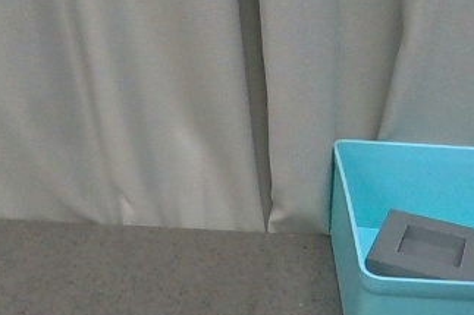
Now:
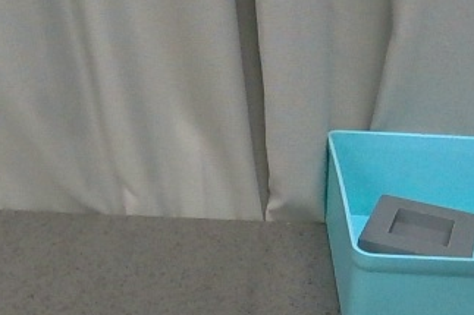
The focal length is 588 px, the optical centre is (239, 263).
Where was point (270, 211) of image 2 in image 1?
[273, 223]
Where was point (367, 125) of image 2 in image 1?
[375, 134]
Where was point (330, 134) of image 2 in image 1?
[336, 143]
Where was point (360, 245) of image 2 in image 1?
[367, 265]
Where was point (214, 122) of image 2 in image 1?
[215, 130]
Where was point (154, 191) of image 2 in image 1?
[152, 200]
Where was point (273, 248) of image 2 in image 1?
[275, 262]
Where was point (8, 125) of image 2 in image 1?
[0, 131]
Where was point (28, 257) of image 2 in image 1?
[20, 269]
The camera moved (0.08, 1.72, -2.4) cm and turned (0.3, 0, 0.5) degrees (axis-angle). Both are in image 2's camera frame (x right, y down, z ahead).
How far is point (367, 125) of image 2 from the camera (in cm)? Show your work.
In image 1: (375, 134)
Lens distortion: small
Without the rotation = (375, 134) rotated by (-0.3, 0, -0.5) degrees = (374, 136)
Disparity in y = 136 - 125 = 11 px
Pixels from centre = 136 - 263 = -127 px
Depth = (focal length × move down - pixels from centre × move ahead) / disparity = (588 × 1.72 - (-127) × (-2.4)) / 11 = (1011.36 - 304.8) / 11 = 706.56 / 11 = 64.2 cm
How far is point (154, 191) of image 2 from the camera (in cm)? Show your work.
In image 1: (152, 200)
Lens distortion: small
Without the rotation = (152, 200) rotated by (-0.3, 0, -0.5) degrees = (152, 204)
Disparity in y = 204 - 191 = 13 px
Pixels from centre = 204 - 263 = -59 px
Depth = (focal length × move down - pixels from centre × move ahead) / disparity = (588 × 1.72 - (-59) × (-2.4)) / 13 = (1011.36 - 141.6) / 13 = 869.76 / 13 = 66.9 cm
